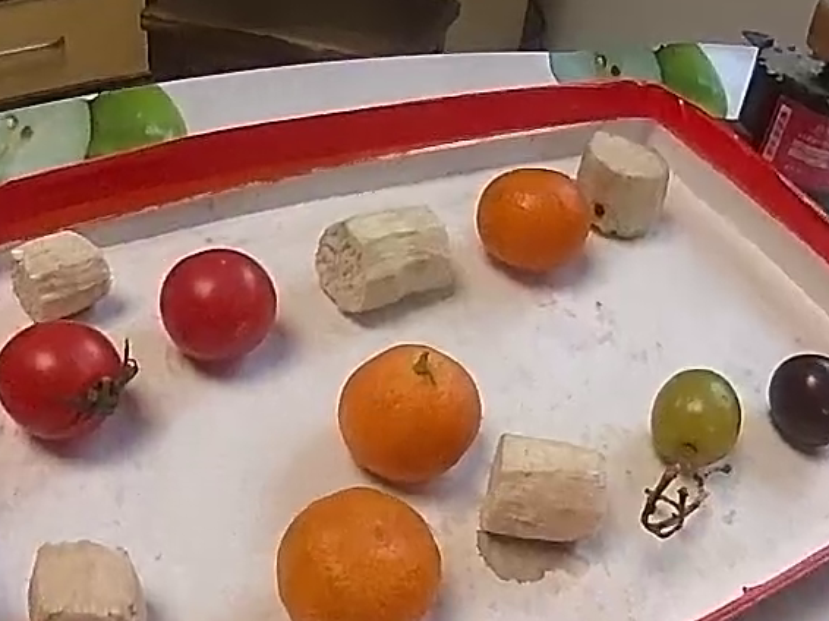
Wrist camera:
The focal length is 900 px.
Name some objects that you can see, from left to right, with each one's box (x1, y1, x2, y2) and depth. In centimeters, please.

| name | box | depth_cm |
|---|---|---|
| banana piece | [10, 231, 113, 321] | 24.8 |
| red tomato | [160, 249, 277, 365] | 23.7 |
| banana piece | [315, 207, 454, 315] | 25.7 |
| banana piece | [479, 434, 608, 543] | 20.6 |
| banana piece | [577, 130, 671, 239] | 28.7 |
| green grape | [650, 368, 743, 470] | 22.4 |

